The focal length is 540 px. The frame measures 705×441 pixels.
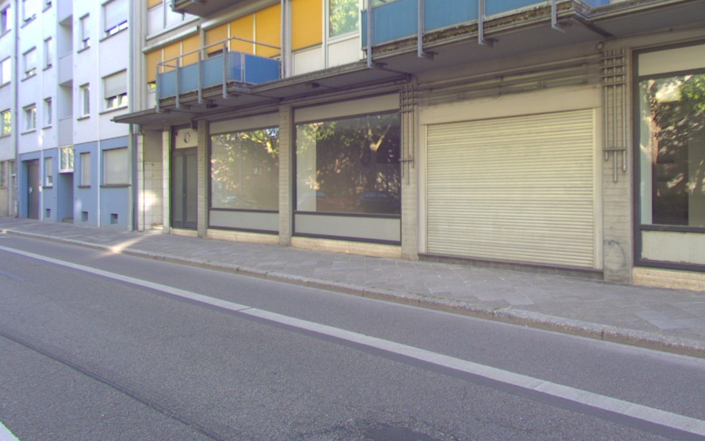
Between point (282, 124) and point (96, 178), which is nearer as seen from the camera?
point (282, 124)

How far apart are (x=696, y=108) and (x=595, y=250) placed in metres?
5.76

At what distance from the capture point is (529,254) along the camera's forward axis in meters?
8.81

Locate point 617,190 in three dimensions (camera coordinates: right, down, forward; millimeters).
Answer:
(3894, -430, 7616)

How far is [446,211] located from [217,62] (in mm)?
6638

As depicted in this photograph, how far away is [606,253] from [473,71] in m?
3.75

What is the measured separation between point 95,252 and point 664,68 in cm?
1426

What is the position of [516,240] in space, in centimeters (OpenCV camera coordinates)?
(278, 32, 898)

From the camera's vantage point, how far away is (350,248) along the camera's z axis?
11823 millimetres

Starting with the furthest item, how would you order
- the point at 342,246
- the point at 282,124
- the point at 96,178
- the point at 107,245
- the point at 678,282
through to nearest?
the point at 96,178 > the point at 107,245 > the point at 282,124 > the point at 342,246 > the point at 678,282

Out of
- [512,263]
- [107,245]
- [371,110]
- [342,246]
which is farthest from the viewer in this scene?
[107,245]

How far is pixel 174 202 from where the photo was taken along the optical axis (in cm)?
1765

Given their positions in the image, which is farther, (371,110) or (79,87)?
(79,87)

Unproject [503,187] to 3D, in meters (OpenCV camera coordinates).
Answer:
(2.61, -0.55, 9.10)

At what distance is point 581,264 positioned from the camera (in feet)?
26.8

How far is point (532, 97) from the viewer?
8.59 meters

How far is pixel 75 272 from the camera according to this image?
11105 millimetres

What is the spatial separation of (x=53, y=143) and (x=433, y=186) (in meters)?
22.0

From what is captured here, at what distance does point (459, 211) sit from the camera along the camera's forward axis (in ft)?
32.1

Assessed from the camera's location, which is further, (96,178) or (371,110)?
(96,178)

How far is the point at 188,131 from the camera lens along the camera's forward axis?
55.3ft

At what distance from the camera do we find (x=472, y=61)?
917 cm

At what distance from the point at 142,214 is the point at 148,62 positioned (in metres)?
5.08
